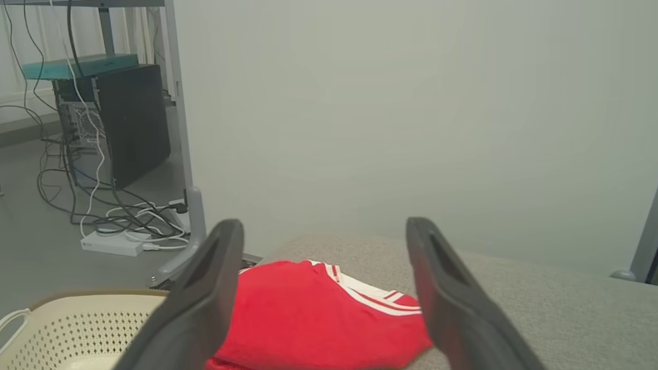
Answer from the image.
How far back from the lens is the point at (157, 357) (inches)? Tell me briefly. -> Depth: 2.5 inches.
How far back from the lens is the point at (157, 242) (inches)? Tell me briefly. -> Depth: 49.7 inches.
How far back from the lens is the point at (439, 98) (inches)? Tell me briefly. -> Depth: 29.5 inches.
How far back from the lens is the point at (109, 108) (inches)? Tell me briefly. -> Depth: 61.2 inches.
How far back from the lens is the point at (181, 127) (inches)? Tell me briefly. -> Depth: 39.5 inches.
